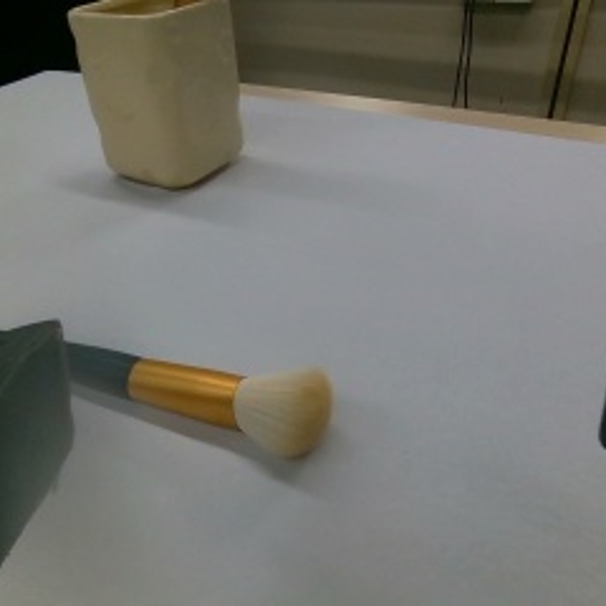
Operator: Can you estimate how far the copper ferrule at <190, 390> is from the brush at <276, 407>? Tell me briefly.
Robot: Best guess: 37 mm.
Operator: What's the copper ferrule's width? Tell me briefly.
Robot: About 17 mm, judging by the image.
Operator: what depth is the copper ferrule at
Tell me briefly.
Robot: 197 mm.
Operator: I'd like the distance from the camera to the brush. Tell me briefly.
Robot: About 177 mm from the camera.
